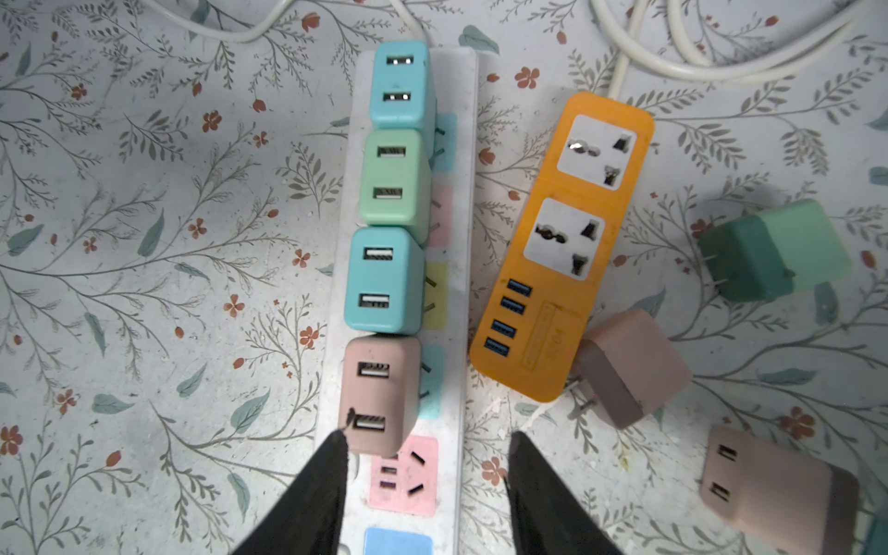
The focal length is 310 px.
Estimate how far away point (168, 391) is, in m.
0.21
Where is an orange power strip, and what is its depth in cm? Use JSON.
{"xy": [561, 240], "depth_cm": 17.2}
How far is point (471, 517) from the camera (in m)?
0.18
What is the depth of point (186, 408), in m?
0.20
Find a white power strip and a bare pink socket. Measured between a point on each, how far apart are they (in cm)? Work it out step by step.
White power strip: at (459, 269), depth ≈ 17.1 cm
Bare pink socket: at (403, 476), depth ≈ 15.7 cm
Gap in the image plane ≈ 10.1 cm
Depth gap = 17.1 - 15.7 = 1.4 cm
Distance = √(gap in the image plane² + depth gap²) = √(10.1² + 1.4²) = 10.2 cm
